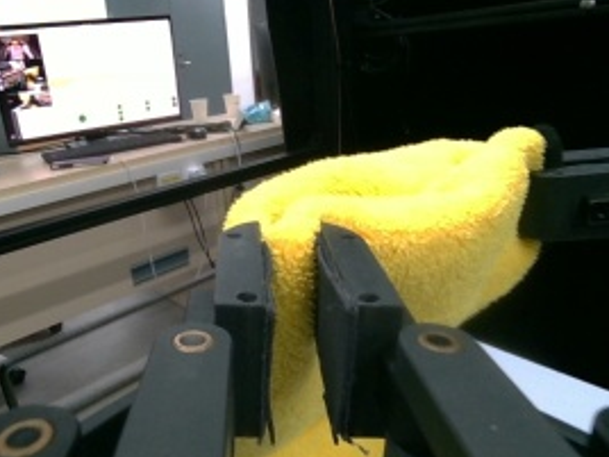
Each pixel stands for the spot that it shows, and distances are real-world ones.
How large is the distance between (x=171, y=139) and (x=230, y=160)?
8.10 inches

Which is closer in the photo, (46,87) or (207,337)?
(207,337)

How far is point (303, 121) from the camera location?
4.793 ft

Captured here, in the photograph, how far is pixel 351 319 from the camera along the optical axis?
0.077 meters

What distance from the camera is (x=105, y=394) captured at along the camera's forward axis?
1511 mm

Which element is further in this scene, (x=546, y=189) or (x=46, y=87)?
(x=46, y=87)

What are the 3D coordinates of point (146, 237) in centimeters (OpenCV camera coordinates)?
(-48.7, 2.7, 147.0)

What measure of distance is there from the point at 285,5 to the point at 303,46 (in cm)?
12.1

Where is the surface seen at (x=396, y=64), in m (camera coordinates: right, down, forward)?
(0.259, -0.473, 1.481)

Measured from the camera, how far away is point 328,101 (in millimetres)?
1443

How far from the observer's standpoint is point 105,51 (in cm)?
156.8

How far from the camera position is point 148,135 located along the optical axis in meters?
1.664

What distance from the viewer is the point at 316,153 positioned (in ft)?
4.791

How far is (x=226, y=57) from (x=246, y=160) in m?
4.394

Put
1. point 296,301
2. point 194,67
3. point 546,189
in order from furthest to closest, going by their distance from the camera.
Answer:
point 194,67, point 546,189, point 296,301

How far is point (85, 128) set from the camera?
5.216 feet

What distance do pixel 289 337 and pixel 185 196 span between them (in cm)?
110.5

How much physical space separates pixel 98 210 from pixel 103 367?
885mm

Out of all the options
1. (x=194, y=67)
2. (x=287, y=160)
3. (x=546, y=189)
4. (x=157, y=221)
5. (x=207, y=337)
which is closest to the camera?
(x=207, y=337)

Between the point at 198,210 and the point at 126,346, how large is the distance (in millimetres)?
627

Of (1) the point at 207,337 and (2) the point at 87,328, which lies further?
(2) the point at 87,328

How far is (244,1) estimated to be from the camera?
5634mm

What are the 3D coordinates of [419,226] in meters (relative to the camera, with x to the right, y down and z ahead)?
(0.028, -0.001, 0.128)
